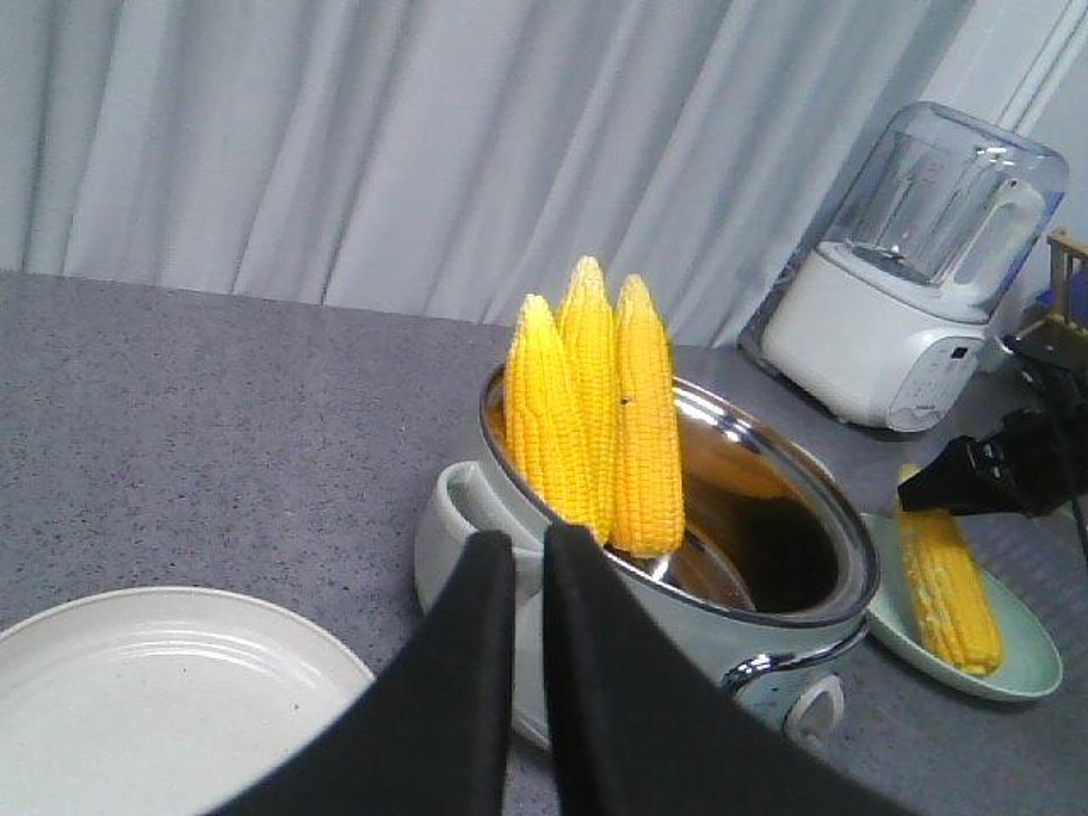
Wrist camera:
**Question:** Give your best guess for how wide the white appliance at (878, 327) is.
[a] 8.3 in
[b] 14.6 in
**Answer:** a

**Question:** In the real world, how long is the white appliance at (878, 327)?
[a] 14.4 in
[b] 6.8 in
**Answer:** a

**Question:** How far into the scene is the light green plate at (1029, 672), counting from the camera?
[a] 26.0 in
[b] 12.7 in
**Answer:** a

**Question:** quick check: the white plate at (148, 701) or the white appliance at (878, 327) closer to cam?
[a] the white plate
[b] the white appliance
**Answer:** a

**Question:** Please compute the straight-line distance between the light green plate at (1029, 672) and the white appliance at (878, 327).
[a] 33.6 in
[b] 7.7 in
[c] 16.1 in
**Answer:** c

